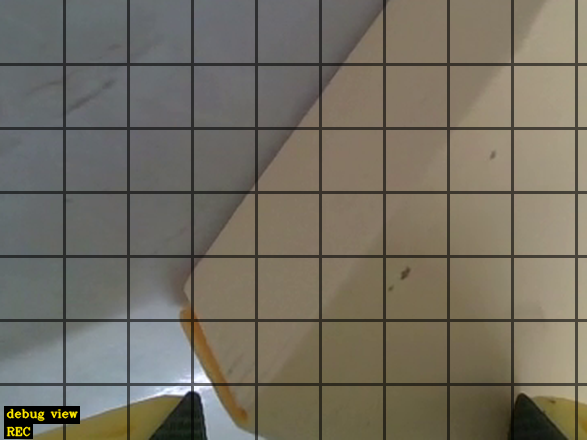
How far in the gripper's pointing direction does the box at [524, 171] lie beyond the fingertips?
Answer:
0.8 cm.
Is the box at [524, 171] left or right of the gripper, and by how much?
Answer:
Right 2.2 cm.
